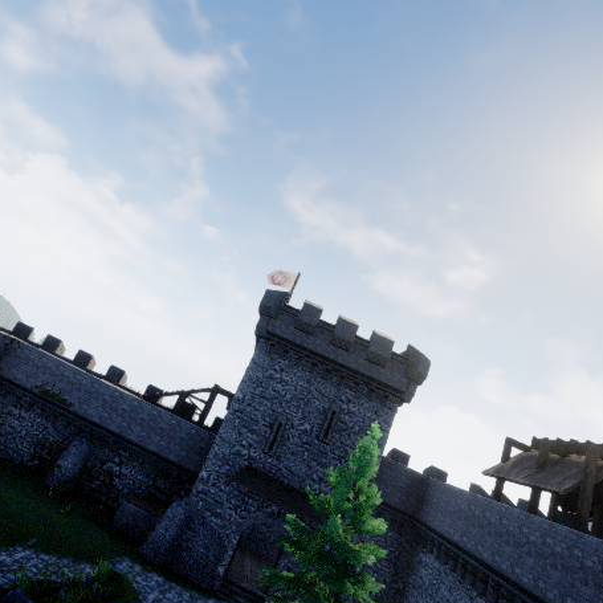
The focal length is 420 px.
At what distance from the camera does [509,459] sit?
24019 millimetres

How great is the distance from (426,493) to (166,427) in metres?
17.6

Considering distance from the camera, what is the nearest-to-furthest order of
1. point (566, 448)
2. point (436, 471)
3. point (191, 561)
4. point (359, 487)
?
point (359, 487) < point (566, 448) < point (191, 561) < point (436, 471)

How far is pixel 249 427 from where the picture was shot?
27412 millimetres

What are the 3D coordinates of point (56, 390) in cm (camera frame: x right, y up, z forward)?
(-1730, -624, 2947)

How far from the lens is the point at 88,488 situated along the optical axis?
28.8 metres

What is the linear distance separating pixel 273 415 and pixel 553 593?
1557 centimetres

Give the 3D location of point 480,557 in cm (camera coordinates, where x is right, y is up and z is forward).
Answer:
(800, -1152, 2132)

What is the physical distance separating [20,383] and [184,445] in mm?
12435

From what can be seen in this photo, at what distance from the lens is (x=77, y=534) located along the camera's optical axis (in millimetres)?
22461

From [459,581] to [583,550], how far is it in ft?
30.0

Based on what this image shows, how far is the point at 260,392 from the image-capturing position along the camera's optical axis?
91.8 feet

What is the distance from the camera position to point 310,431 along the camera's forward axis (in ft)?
91.1

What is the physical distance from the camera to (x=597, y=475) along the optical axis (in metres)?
18.3

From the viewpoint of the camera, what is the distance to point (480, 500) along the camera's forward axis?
909 inches

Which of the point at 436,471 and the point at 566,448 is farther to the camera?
the point at 436,471

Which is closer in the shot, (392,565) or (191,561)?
(191,561)

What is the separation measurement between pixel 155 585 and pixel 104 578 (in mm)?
7304

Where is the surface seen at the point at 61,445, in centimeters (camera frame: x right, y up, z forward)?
(-1651, -986, 2916)

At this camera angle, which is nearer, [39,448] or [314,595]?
[314,595]

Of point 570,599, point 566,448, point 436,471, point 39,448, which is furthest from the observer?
point 436,471

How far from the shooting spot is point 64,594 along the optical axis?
47.6ft

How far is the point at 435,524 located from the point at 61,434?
2461 centimetres
